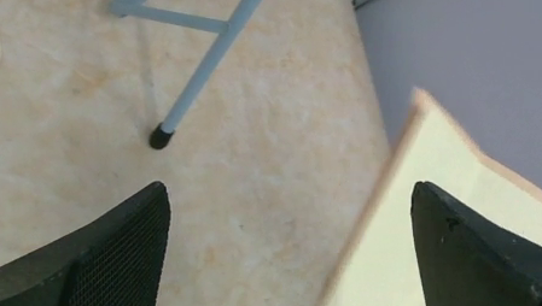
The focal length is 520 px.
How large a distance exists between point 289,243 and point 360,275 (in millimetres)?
424

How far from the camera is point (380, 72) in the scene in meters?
0.957

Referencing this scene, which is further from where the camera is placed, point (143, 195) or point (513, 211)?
point (513, 211)

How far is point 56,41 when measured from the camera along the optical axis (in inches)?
18.80

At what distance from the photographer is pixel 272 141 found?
0.660 m

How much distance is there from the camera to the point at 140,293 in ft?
0.397

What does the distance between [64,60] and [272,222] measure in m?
0.287

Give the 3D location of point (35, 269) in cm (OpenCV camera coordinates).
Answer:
(-3.9, 1.9, 8.9)

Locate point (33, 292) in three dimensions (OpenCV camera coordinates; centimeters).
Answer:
(-3.4, 2.0, 7.6)

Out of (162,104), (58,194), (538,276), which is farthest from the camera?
(162,104)

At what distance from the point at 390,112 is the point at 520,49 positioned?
239 millimetres

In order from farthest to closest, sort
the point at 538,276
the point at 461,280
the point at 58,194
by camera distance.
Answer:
1. the point at 58,194
2. the point at 461,280
3. the point at 538,276

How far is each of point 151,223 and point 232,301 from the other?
43.1 centimetres

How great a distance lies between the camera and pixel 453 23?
0.873 meters

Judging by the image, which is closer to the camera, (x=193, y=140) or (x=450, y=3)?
(x=193, y=140)

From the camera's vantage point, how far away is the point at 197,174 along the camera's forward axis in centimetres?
55.4

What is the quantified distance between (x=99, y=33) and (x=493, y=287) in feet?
1.620

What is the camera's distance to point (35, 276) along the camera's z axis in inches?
3.33

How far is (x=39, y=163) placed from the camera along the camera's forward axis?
1.425ft

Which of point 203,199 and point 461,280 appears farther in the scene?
point 203,199

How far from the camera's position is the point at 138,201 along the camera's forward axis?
0.425ft

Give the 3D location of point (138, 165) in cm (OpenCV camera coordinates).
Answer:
(-12.6, 1.2, 50.3)

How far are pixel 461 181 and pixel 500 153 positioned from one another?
0.651 meters
